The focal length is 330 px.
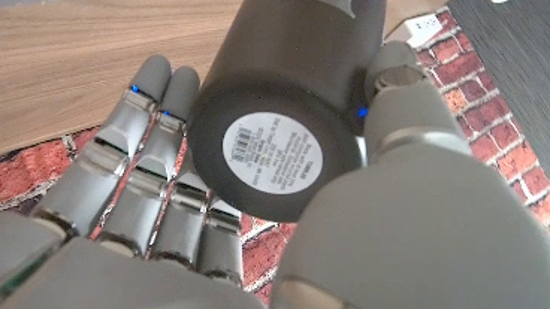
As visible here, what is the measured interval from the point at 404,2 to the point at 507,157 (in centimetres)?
52.3

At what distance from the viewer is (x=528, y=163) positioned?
3.374ft

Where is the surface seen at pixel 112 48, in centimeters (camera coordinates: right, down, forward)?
(-19.4, -11.7, 37.8)

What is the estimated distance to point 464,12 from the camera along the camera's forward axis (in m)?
1.193

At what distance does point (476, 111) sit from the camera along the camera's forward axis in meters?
1.024

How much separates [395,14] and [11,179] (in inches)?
30.87

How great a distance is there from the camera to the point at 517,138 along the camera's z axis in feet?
3.450

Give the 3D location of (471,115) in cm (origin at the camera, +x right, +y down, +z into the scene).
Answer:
(51.4, -9.1, 100.9)

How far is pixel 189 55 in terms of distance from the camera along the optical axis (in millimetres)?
478

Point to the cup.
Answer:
(295, 76)

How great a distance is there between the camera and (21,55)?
1.023 ft

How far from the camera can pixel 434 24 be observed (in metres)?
0.937

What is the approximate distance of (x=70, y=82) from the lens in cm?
38.4

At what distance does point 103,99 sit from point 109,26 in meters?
0.131
